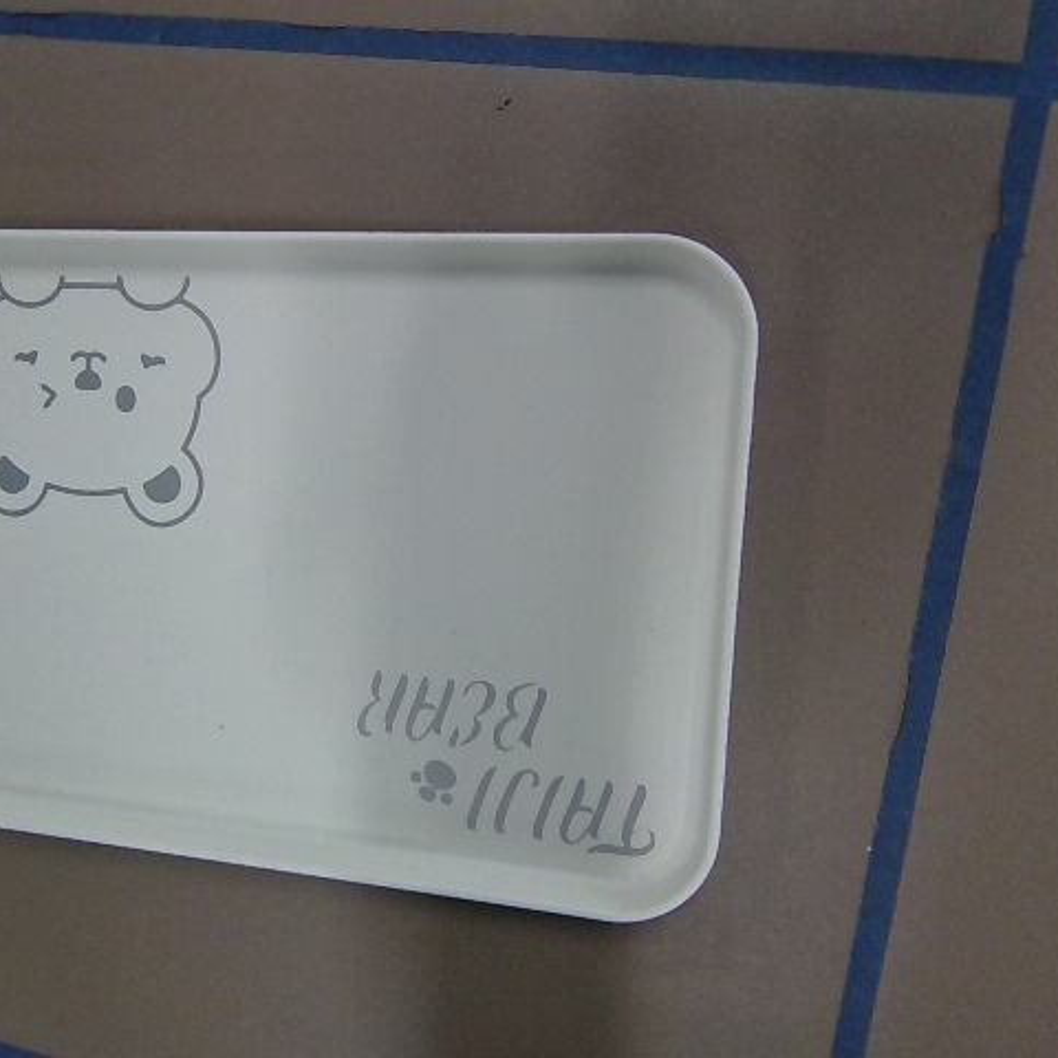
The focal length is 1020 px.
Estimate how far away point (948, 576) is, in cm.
31.7
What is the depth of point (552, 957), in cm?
35.4
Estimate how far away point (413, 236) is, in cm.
34.2
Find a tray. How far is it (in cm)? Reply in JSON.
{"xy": [316, 552], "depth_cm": 36.2}
